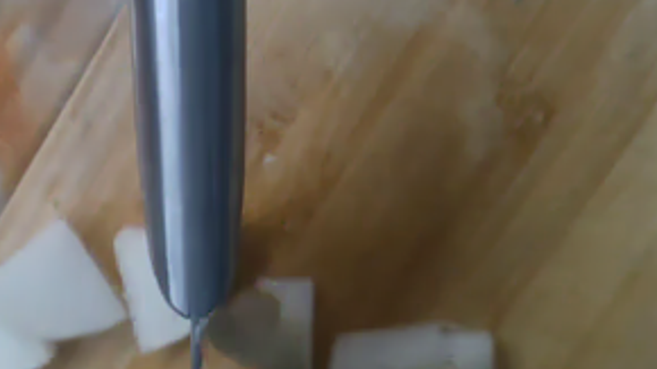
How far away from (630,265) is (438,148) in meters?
0.062

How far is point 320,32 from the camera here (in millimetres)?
283

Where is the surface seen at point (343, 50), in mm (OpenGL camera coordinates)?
(4, 37, -284)

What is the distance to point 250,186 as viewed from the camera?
0.291 meters

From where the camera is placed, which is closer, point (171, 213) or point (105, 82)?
point (171, 213)

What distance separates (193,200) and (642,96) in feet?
0.564

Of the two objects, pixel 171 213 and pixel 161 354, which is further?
pixel 161 354

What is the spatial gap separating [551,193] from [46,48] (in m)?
0.152

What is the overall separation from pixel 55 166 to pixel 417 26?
11.1 cm

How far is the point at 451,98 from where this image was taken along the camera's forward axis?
286mm

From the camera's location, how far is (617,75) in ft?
0.935

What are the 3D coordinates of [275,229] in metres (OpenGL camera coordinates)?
(-0.015, -0.013, -0.293)

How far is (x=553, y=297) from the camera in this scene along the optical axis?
0.972 feet

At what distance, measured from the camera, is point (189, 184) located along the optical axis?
0.150m

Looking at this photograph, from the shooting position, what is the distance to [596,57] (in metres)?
0.284

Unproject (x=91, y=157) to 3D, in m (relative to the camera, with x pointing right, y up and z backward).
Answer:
(-0.068, 0.008, -0.290)

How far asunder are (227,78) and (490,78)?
0.150m

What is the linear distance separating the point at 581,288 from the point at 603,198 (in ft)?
0.086

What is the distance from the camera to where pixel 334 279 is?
0.296 metres

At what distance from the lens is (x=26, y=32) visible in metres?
0.299
